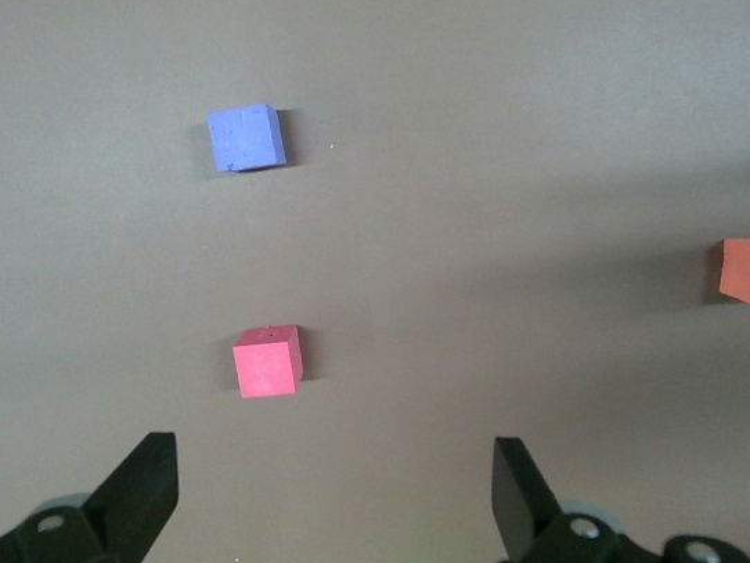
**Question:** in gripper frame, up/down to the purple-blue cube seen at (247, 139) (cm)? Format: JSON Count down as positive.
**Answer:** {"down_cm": -15.4}

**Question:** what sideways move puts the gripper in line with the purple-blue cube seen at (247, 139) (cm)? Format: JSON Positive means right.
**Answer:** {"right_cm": -11.2}

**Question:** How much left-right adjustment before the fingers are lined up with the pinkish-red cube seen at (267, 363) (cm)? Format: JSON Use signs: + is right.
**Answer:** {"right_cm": -9.9}

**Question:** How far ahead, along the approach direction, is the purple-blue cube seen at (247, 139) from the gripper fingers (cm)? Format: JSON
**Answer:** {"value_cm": 38.0}

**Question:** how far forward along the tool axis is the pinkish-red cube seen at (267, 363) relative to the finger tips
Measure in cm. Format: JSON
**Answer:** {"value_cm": 40.3}

